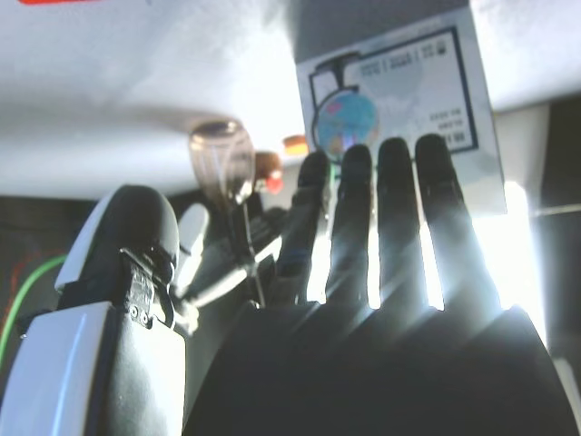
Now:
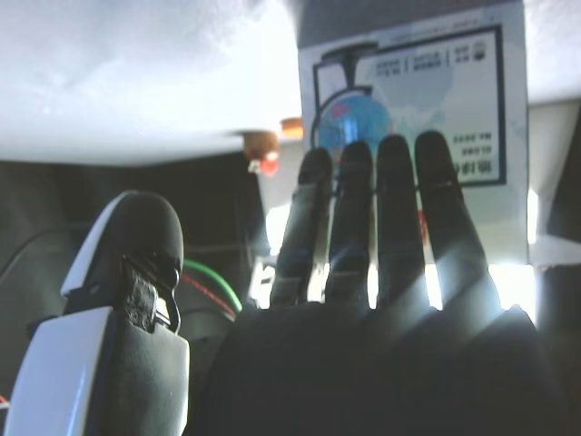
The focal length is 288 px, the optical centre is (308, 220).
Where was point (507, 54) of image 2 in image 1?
[464, 48]
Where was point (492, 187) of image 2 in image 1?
[467, 152]
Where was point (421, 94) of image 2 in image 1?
[399, 86]
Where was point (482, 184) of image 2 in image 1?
[459, 151]
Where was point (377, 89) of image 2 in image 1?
[363, 87]
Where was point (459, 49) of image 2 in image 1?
[425, 48]
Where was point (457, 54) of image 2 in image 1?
[424, 52]
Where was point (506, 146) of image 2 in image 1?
[474, 118]
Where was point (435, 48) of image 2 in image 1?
[406, 50]
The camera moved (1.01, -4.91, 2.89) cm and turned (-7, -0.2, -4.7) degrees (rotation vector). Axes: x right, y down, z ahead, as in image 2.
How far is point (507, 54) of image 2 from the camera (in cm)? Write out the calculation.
Same point in image 1: (464, 48)
Lens distortion: too large to triangulate
Depth ≈ 18.0 cm
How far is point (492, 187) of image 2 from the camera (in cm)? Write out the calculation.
Same point in image 1: (467, 152)
Lens distortion: small
Without the rotation = (467, 152) rotated by (7, 0.2, 4.7) degrees = (481, 127)
Disparity in y = 127 − 187 = -60 px
Pixels from centre = 127 − 220 = -93 px
Depth = (focal length × move down − pixels from centre × move ahead) / disparity = (288 × (-4.91) − (-93) × 2.89) / (-60) = (-1414.08 − (-268.77)) / (-60) = -1145.31 / (-60) = 19.1 cm
